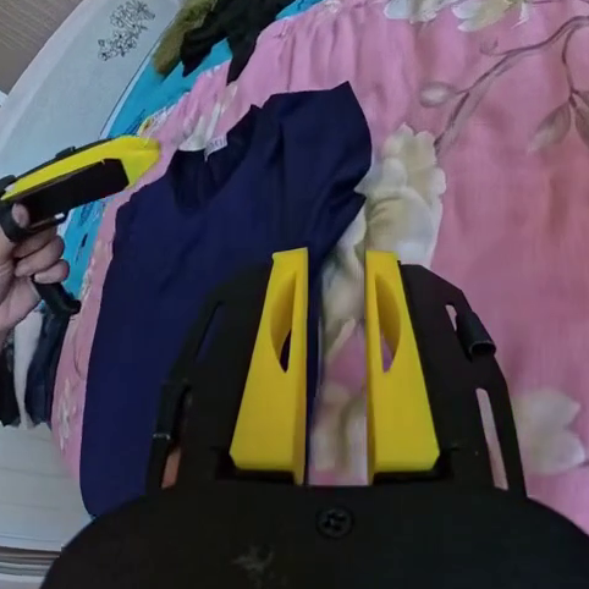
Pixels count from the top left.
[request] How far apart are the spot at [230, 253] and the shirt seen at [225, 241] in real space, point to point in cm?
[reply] Approx. 2.1 cm.
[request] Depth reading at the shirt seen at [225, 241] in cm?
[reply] Approx. 36.3 cm.
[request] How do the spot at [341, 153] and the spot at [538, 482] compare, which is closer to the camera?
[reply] The spot at [538, 482].
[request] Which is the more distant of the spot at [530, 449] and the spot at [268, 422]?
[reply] The spot at [530, 449].
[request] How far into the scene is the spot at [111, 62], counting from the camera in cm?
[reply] Approx. 124.3 cm.
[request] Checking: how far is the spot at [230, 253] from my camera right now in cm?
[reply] Approx. 35.1 cm.
